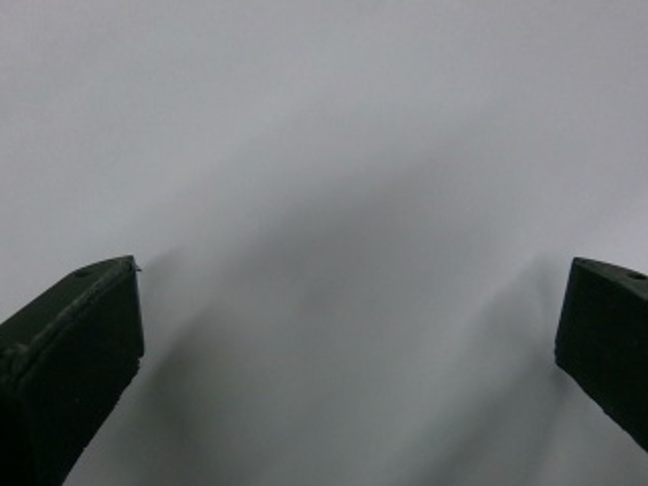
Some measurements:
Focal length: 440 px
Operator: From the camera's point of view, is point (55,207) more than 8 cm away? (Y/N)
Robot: Y
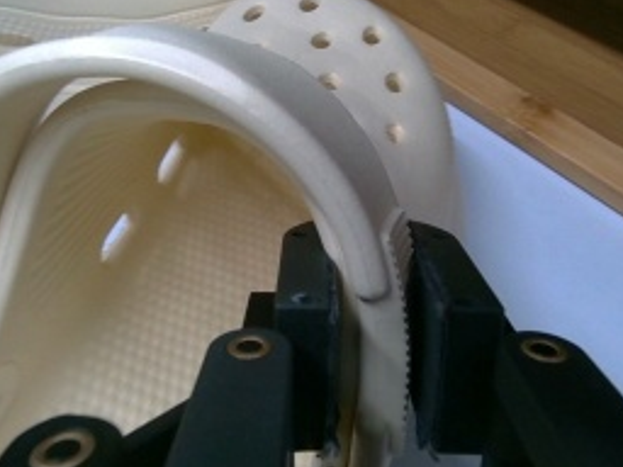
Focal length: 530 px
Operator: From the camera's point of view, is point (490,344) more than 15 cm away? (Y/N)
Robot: N
